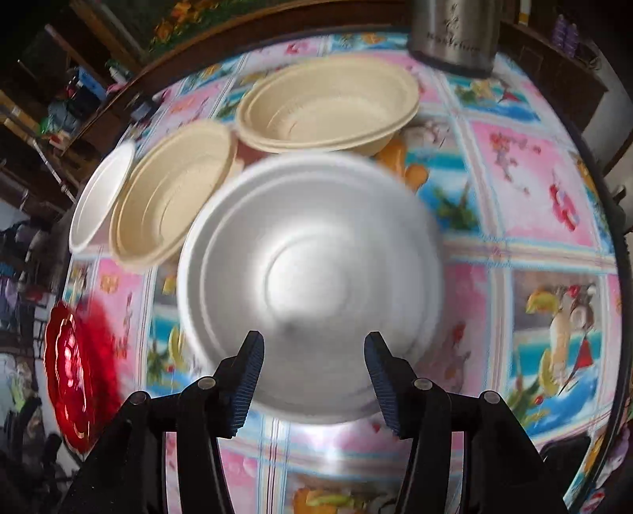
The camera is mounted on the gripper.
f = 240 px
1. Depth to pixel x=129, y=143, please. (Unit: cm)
Roughly 20.3cm
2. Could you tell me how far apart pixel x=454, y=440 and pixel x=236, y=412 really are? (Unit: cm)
Roughly 14.0cm
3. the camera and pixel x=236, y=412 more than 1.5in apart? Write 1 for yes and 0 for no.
1
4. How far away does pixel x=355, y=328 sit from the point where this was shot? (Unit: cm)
Roughly 13.8cm
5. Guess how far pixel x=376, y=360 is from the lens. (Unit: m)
Roughly 0.091m
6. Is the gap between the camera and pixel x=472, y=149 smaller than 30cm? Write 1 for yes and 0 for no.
1
